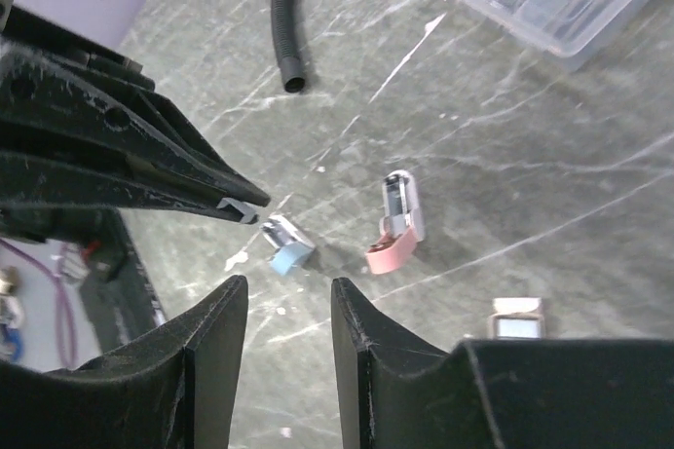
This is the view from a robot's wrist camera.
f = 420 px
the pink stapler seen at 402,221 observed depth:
13 in.
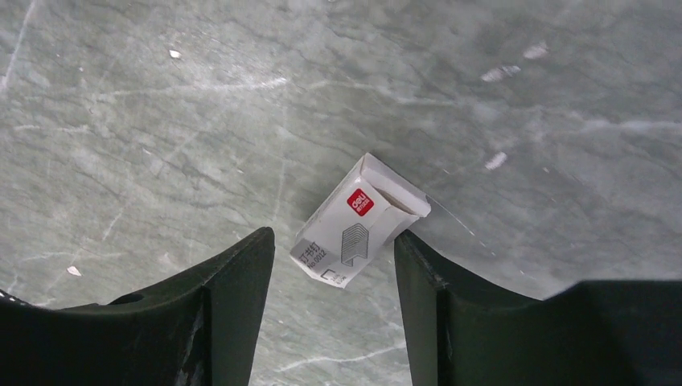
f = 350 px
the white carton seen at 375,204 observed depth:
5 in.
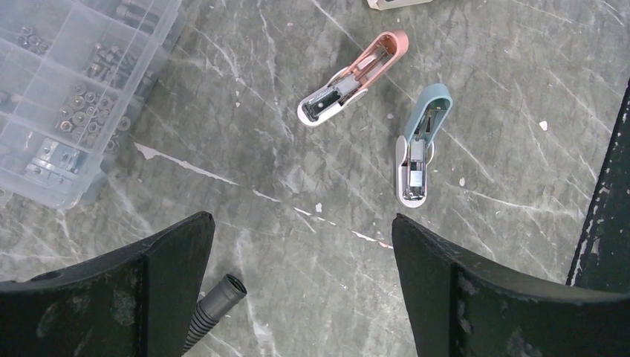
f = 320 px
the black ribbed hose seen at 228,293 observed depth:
10 in.
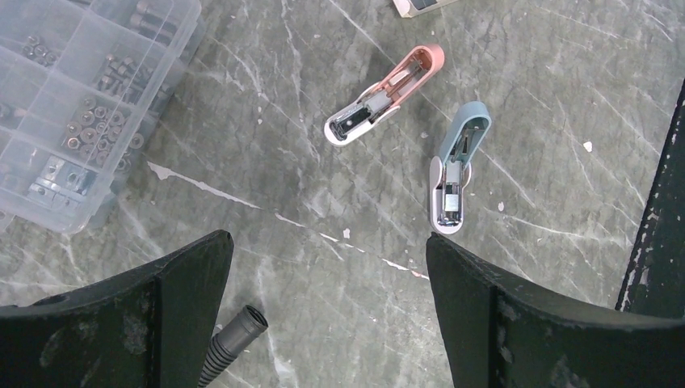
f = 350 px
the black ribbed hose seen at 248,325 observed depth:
10 in.
